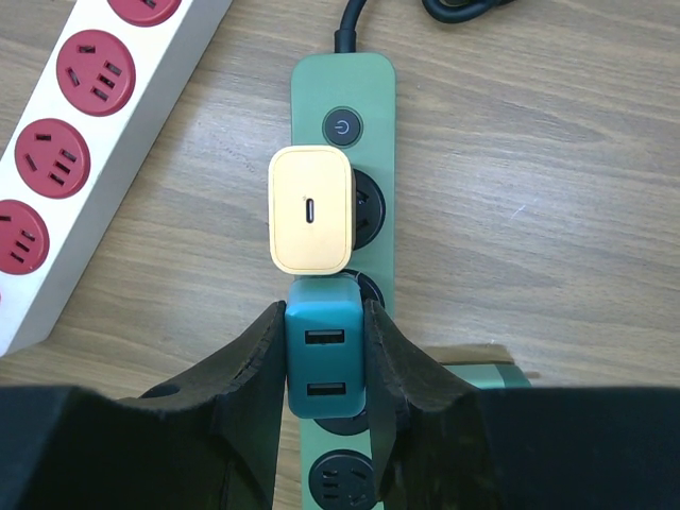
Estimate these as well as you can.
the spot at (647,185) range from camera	7.8 inches
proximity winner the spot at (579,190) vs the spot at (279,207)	the spot at (279,207)
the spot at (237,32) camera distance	8.1 inches
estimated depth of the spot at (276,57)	8.1 inches
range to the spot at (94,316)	9.3 inches
